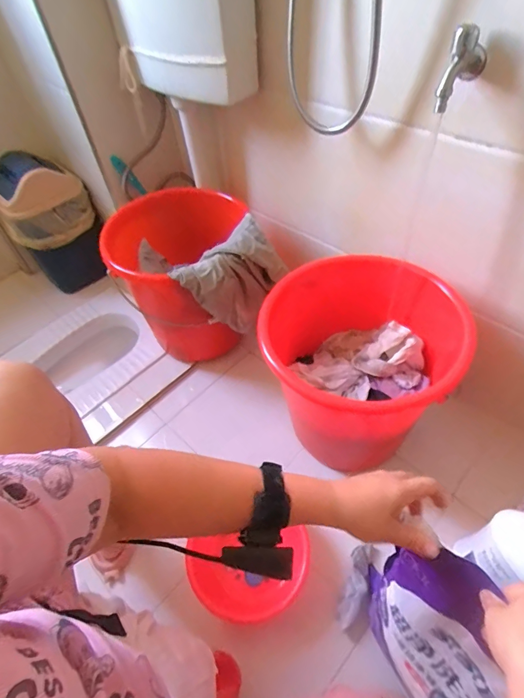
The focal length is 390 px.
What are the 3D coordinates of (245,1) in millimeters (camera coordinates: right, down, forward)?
(-28, -603, 677)

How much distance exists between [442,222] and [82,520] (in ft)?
2.218

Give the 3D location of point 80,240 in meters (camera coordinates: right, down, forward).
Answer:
(-0.567, -0.337, 1.219)

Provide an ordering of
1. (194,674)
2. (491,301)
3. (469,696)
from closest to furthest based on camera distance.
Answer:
(469,696)
(194,674)
(491,301)

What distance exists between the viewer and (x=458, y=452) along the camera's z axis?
86.6 cm

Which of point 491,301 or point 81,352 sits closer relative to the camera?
point 491,301

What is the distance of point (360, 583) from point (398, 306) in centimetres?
52.5

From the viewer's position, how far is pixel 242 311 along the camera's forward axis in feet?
2.820

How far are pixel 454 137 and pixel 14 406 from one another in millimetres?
750

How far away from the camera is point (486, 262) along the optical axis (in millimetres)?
691

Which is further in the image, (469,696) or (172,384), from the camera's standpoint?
(172,384)

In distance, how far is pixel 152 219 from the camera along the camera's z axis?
3.116 ft

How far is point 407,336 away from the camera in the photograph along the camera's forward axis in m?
0.762

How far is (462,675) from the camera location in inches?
18.92

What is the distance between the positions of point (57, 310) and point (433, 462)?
122.9cm

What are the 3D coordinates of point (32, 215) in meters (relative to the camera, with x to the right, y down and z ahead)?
(-0.615, -0.358, 1.046)

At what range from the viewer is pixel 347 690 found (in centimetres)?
63.2

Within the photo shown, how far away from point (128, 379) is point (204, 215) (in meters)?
0.484

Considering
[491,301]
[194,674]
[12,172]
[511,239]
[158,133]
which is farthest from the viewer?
[12,172]

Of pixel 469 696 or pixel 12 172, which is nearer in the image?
pixel 469 696

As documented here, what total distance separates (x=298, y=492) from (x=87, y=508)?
200 millimetres

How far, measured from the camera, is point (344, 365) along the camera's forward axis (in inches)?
31.47

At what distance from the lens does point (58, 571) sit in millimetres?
276
